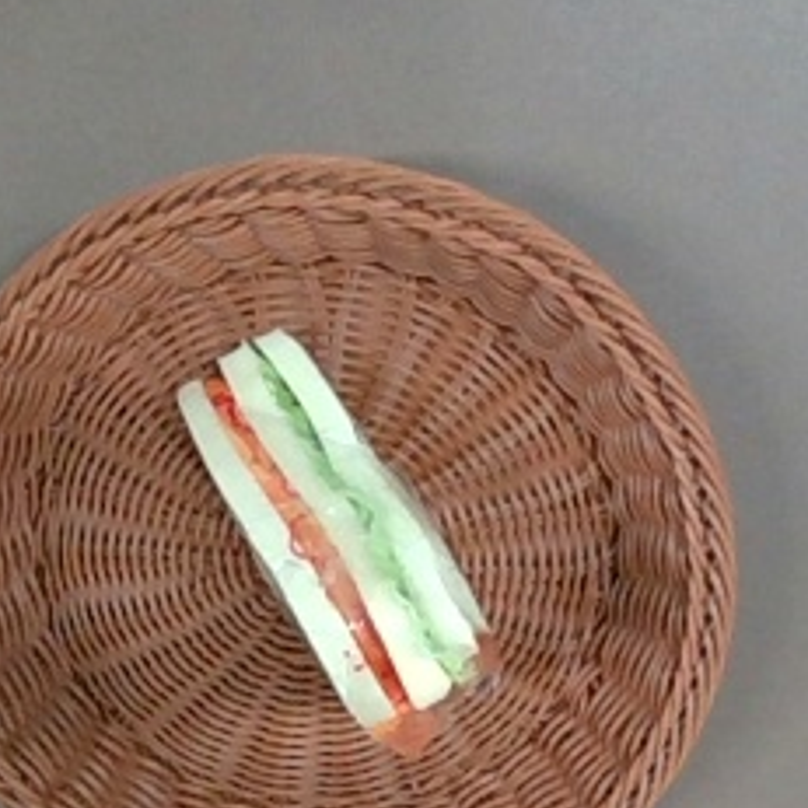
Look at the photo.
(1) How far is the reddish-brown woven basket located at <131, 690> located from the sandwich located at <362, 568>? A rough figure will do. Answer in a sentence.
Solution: My estimate is 154mm.
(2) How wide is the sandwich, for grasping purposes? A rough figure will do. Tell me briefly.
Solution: Best guess: 51mm.
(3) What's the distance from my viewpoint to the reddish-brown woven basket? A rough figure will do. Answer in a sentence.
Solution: It's 534mm away.
